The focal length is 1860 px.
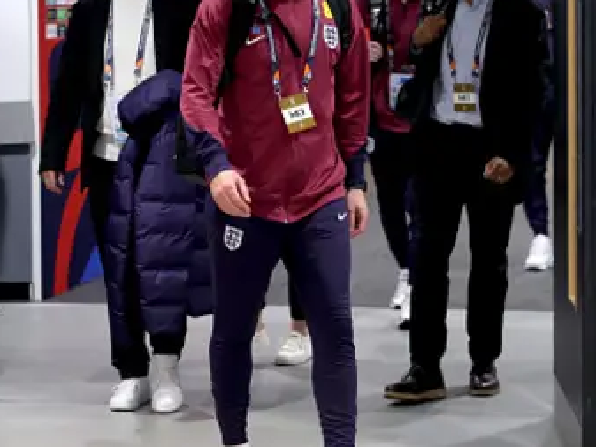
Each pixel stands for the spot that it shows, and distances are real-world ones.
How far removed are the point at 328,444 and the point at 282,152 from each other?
0.77 metres

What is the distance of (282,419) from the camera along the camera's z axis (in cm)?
616

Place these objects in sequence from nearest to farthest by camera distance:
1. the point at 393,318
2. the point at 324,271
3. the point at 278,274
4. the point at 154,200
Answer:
1. the point at 324,271
2. the point at 154,200
3. the point at 393,318
4. the point at 278,274

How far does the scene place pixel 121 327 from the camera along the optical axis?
6331 mm

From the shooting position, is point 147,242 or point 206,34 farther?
point 147,242

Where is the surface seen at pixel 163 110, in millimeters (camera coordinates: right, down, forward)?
(-436, -367, 6054)

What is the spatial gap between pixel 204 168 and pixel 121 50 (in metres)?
1.57

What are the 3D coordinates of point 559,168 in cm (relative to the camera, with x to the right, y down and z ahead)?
(80, -17, 572)

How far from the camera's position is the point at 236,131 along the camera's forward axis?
15.9 ft

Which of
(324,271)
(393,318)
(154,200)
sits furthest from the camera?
(393,318)

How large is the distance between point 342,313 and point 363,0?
2883 mm

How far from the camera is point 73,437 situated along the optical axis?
234 inches

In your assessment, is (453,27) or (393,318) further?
(393,318)

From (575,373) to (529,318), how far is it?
2819mm

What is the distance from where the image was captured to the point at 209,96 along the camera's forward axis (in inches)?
188

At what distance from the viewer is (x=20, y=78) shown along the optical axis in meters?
8.58

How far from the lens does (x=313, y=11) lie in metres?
4.85

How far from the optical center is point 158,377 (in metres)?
6.34

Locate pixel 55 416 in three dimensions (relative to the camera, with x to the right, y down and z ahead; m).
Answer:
(-0.81, 0.64, 6.25)

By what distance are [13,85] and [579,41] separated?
412 centimetres

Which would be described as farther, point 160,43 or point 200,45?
point 160,43

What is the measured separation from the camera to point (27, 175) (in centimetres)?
869

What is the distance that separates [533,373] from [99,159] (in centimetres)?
184
